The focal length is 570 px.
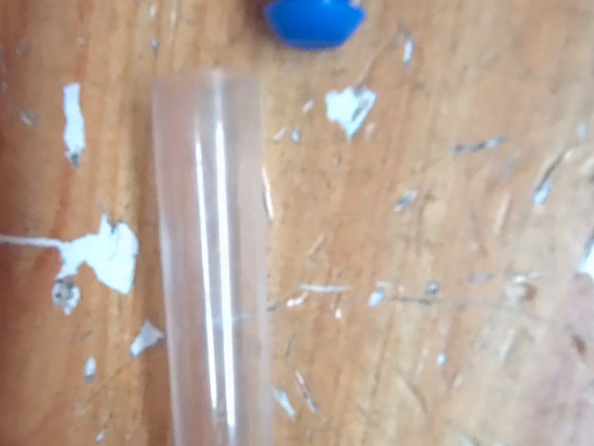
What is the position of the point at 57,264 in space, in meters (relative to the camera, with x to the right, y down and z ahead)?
(-0.039, 0.007, 0.089)

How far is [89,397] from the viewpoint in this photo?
8.9 centimetres

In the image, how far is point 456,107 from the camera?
3.46 inches

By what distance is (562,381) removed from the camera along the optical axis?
3.45 inches

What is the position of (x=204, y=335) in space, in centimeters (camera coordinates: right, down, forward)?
(-1.4, 1.6, 8.3)

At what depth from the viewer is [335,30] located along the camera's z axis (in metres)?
0.081

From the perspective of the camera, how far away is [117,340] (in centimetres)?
8.9

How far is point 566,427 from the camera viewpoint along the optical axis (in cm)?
8.8

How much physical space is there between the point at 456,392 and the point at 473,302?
1.3 centimetres

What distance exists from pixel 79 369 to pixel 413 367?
0.175 feet

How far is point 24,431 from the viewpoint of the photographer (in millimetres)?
90

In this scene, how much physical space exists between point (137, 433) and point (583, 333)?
0.229 ft

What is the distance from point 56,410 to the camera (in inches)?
3.52

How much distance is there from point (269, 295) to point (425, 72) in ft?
0.123

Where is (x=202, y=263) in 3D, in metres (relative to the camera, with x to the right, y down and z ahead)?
(-0.014, 0.006, 0.083)

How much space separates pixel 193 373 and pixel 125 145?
35 mm

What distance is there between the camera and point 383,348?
0.289 ft

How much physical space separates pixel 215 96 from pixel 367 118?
0.022 metres
